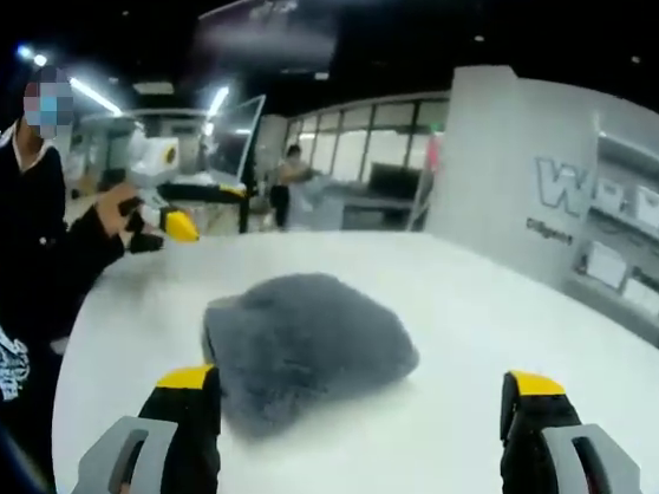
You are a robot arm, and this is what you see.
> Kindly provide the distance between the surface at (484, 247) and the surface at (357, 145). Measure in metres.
About 3.25 m, straight-line.
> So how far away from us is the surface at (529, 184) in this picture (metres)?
About 1.84 m.
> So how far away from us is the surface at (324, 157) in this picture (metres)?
Roughly 5.46 m from the viewpoint.
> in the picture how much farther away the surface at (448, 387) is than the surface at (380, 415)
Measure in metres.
My estimate is 0.04 m.
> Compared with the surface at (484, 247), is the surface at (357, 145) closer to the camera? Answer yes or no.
No.
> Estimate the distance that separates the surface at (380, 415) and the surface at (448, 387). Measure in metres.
~0.10 m
